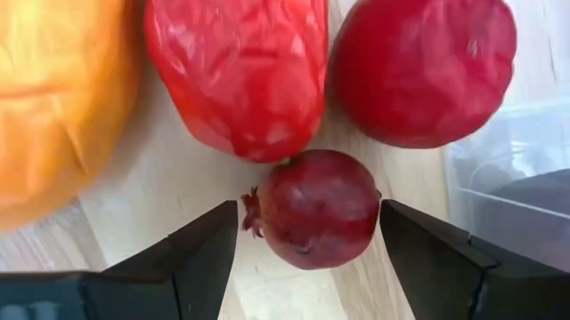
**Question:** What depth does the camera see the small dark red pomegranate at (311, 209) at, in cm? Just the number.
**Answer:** 10.4

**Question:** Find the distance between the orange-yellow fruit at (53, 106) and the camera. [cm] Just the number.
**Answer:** 7.5

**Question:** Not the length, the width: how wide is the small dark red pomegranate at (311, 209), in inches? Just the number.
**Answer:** 1.9

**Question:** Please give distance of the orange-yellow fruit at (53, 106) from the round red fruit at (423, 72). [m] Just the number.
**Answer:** 0.108

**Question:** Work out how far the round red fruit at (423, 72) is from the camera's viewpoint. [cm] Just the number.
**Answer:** 9.3

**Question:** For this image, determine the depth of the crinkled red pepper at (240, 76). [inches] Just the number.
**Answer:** 3.3

